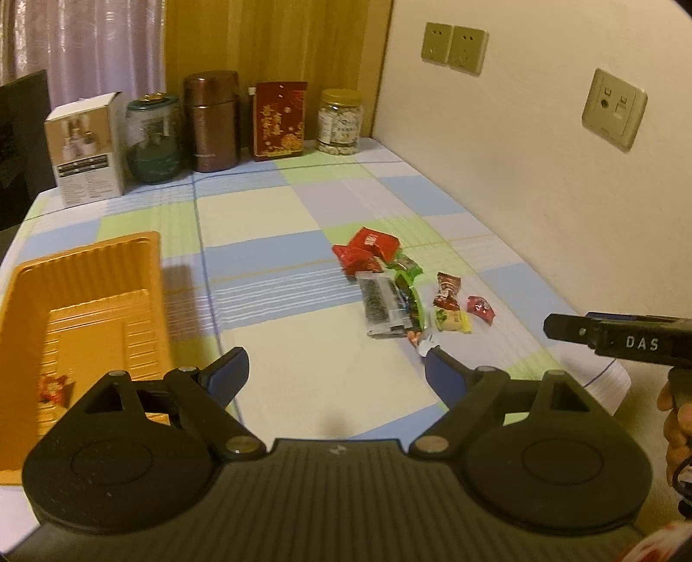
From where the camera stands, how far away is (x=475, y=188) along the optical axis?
0.550 meters

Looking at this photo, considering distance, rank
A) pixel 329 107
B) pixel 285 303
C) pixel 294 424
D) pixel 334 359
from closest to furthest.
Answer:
pixel 294 424
pixel 334 359
pixel 285 303
pixel 329 107

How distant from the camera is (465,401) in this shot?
0.249 feet

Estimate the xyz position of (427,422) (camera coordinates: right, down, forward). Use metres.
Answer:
(0.085, 0.138, 0.268)

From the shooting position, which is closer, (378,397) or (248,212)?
(378,397)

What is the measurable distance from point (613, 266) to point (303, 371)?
0.432 metres

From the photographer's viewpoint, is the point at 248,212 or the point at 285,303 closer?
the point at 285,303

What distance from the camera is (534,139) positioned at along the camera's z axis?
1.324 feet

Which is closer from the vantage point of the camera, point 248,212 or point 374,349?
point 374,349

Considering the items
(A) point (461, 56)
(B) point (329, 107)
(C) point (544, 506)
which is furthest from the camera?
(B) point (329, 107)

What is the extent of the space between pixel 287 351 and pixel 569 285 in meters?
0.425

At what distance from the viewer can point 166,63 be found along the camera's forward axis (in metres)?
0.481

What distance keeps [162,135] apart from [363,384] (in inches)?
21.21

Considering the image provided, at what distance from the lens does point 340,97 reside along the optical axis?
0.619 meters

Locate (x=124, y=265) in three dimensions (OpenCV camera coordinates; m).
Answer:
(-0.252, -0.010, 0.325)

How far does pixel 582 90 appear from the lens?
29.4 centimetres

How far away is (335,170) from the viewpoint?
635mm

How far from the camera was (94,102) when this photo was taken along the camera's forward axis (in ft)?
1.275

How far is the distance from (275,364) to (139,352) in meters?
0.147

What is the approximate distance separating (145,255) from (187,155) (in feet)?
1.140

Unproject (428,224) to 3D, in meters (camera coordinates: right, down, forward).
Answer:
(0.155, -0.083, 0.522)

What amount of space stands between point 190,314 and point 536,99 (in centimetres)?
57.0

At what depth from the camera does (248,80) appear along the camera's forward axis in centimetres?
58.6
